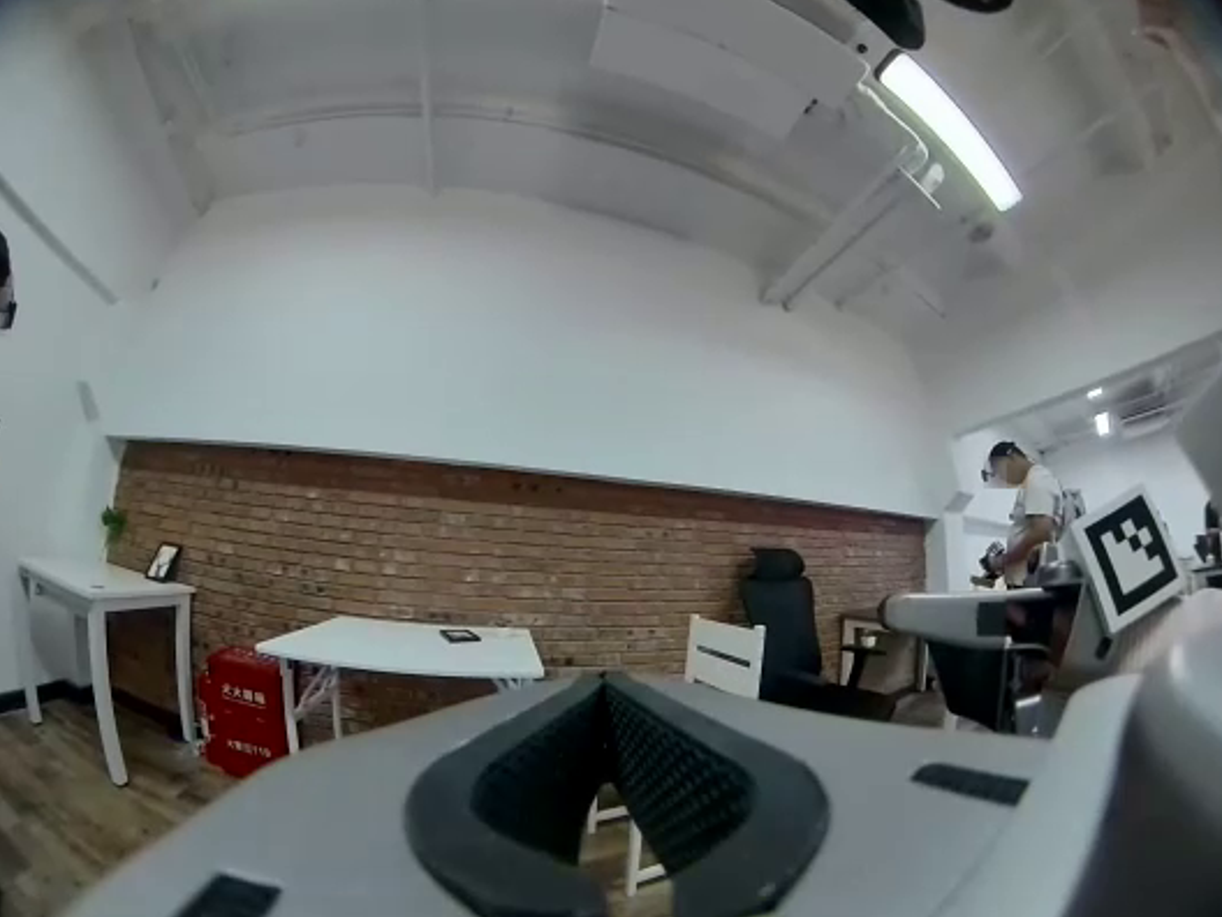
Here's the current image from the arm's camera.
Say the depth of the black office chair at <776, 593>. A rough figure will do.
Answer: ~155 cm
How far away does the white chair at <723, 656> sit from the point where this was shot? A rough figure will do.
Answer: ~111 cm
